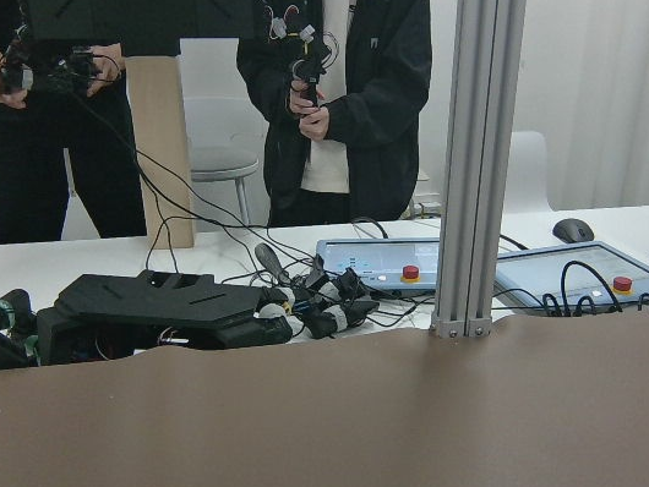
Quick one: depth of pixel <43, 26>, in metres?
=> 1.05 m.
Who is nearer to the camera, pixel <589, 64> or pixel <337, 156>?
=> Pixel <337, 156>.
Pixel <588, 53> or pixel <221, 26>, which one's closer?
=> Pixel <221, 26>.
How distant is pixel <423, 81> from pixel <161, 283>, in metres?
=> 0.91 m.
